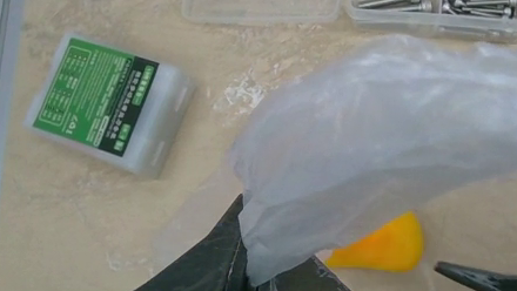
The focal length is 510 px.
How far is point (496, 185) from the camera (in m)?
0.358
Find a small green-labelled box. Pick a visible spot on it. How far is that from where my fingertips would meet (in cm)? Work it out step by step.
Where the fingertips would meet: pixel (261, 207), depth ≈ 14.8 cm
Small green-labelled box: pixel (111, 102), depth ≈ 37.4 cm
Forward = object depth - fingertip depth = 37.4 - 14.8 = 22.6 cm
Right of the fingertips ≈ -12.4 cm
Down from the fingertips ≈ -4.0 cm
Straight-line distance = sqrt(forward^2 + right^2 + down^2) = sqrt(22.6^2 + (-12.4)^2 + (-4.0)^2) = 26.1 cm
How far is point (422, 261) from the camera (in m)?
0.353
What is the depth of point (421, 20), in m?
0.382
